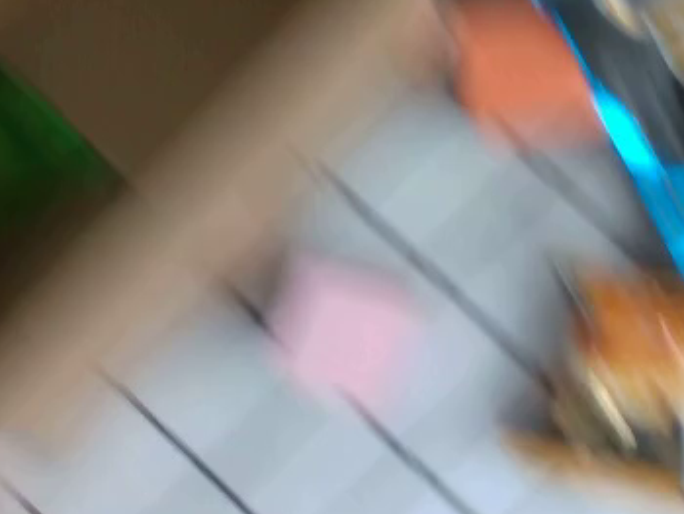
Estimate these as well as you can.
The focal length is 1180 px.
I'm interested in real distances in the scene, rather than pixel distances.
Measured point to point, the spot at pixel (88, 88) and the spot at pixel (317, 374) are 0.120 m apart.
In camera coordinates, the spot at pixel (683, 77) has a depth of 0.328 m.
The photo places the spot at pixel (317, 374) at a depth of 0.355 m.
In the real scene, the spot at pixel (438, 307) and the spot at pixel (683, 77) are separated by 0.105 m, point to point.
